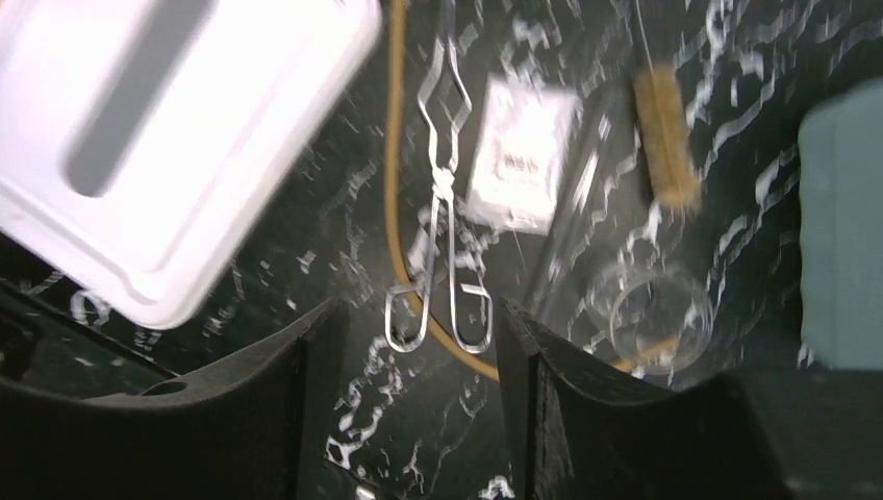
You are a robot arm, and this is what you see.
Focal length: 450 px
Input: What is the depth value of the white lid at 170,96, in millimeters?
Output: The white lid at 170,96 appears at a camera distance of 299 millimeters.
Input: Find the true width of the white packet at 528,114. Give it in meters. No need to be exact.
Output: The true width of the white packet at 528,114 is 0.06 meters.
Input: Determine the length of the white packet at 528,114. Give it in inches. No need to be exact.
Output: The true length of the white packet at 528,114, not its pixel size, is 4 inches.
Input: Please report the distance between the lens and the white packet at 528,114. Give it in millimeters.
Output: The distance between the lens and the white packet at 528,114 is 302 millimeters.
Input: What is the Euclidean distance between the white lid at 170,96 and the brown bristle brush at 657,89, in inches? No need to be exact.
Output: The 3D distance between the white lid at 170,96 and the brown bristle brush at 657,89 comes to 13 inches.
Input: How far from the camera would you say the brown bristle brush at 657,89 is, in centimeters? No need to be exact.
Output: The estimated depth of the brown bristle brush at 657,89 from the camera is 28 centimeters.
